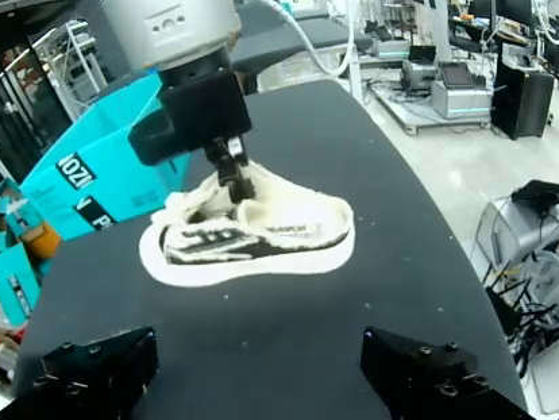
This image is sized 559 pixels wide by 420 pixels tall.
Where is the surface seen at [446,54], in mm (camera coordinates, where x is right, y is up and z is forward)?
(1277, 1212, 1668)

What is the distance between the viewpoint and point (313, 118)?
1.869 feet

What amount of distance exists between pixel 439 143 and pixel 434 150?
104mm

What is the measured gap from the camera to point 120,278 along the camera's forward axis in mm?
361

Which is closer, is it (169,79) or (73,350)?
(73,350)

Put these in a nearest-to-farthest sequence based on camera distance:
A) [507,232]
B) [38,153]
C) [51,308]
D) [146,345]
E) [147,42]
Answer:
[146,345] → [147,42] → [51,308] → [507,232] → [38,153]

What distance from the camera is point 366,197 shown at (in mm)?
374

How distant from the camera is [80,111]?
3210 millimetres

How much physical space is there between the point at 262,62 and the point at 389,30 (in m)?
3.045

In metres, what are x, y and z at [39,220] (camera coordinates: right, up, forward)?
(-1.274, -0.023, 1.126)

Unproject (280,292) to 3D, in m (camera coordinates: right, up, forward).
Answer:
(0.001, -0.089, 0.299)

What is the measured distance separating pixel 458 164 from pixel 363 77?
158.6 cm

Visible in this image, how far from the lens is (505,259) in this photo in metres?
0.780

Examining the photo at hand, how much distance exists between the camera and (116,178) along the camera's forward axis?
399mm

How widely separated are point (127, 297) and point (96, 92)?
407.6 cm

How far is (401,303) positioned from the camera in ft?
0.845

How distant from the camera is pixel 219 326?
0.924 ft

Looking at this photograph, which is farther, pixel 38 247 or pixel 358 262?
pixel 38 247

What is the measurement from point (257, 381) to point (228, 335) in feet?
0.198

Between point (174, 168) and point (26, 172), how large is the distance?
3.159 metres

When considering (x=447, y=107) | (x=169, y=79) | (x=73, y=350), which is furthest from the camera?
(x=447, y=107)

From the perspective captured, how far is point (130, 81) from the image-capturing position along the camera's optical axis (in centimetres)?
131.1

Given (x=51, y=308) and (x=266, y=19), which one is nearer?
(x=51, y=308)
